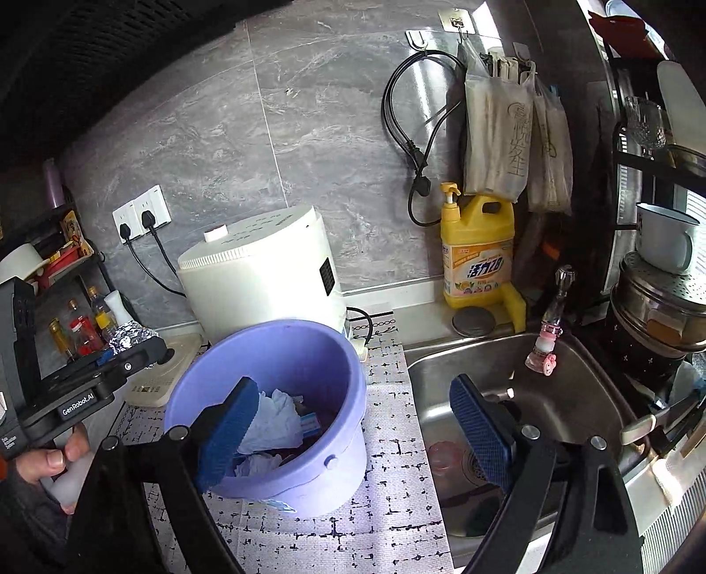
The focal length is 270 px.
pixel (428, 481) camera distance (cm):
25.7
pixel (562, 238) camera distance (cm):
40.1
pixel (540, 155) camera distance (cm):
33.2
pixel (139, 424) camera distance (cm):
38.3
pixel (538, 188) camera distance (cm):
36.5
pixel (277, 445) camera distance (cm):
23.5
